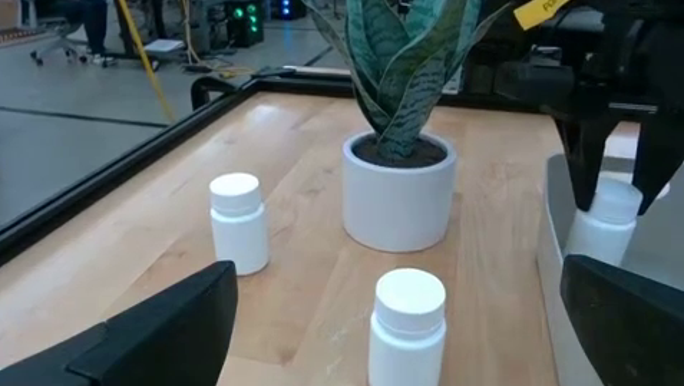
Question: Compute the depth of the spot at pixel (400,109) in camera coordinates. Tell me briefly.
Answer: About 35.0 centimeters from the camera.

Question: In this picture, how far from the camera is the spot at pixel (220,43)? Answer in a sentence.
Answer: It's roughly 484.1 centimeters from the lens.

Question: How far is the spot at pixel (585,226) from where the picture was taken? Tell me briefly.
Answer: Looks like 34.1 centimeters.

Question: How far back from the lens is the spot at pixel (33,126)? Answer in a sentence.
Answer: I'd estimate 286.9 centimeters.

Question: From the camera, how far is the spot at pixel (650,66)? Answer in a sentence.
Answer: Its depth is about 25.9 centimeters.

